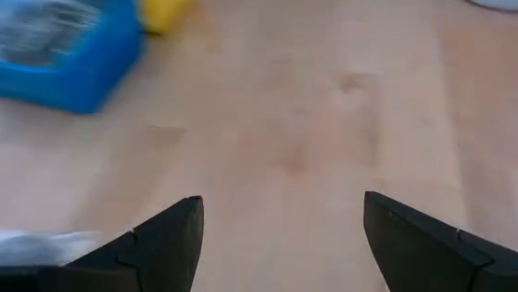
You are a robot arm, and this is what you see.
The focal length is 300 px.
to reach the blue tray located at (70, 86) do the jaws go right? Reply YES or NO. NO.
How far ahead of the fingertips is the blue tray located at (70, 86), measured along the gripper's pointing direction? 12 centimeters.
